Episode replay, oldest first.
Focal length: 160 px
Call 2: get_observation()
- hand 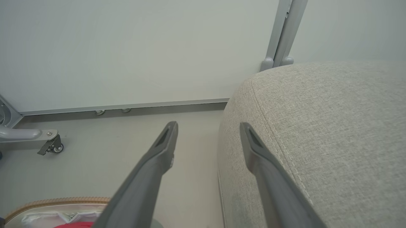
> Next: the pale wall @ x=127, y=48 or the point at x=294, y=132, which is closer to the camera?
point at x=294, y=132
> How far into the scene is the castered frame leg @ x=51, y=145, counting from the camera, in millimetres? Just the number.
502
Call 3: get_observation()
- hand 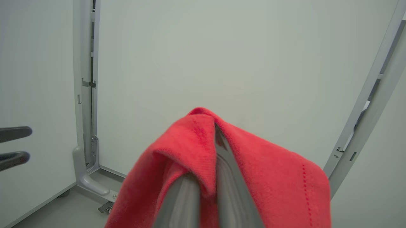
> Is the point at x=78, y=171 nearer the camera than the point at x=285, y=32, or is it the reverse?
point at x=285, y=32
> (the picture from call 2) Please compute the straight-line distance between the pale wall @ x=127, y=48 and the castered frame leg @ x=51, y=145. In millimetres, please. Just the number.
419
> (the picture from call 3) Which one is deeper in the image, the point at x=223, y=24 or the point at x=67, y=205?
point at x=67, y=205
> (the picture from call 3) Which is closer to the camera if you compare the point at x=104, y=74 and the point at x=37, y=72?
point at x=37, y=72
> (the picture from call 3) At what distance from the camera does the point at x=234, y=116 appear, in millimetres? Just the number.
574
